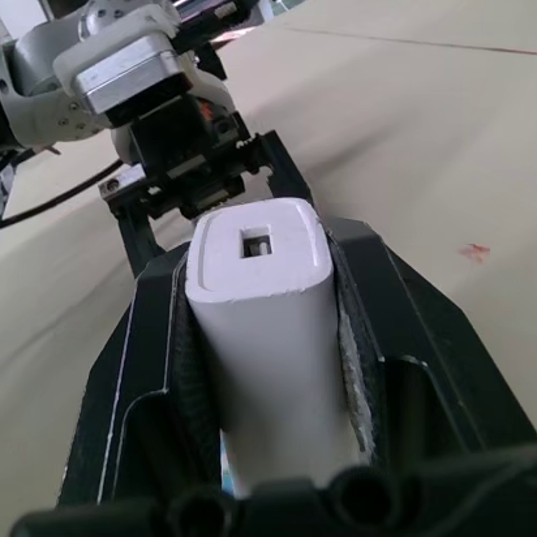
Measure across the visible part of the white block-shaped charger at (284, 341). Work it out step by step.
Actual span ≈ 1.8 cm
Edges: (213, 353), (336, 334)
Span in pixels = √((336 - 213)² + (353 - 334)²) = 124 px
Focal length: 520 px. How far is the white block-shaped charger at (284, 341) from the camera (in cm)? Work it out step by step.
Depth = focal length × actual span / span in pixels = 520 × 1.8 / 124 = 7.5 cm
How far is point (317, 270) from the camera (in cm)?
7.2
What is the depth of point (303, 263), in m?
0.074
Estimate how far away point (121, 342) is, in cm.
6.7
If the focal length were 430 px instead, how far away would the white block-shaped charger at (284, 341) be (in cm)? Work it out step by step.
Depth = focal length × actual span / span in pixels = 430 × 1.8 / 124 = 6.2 cm
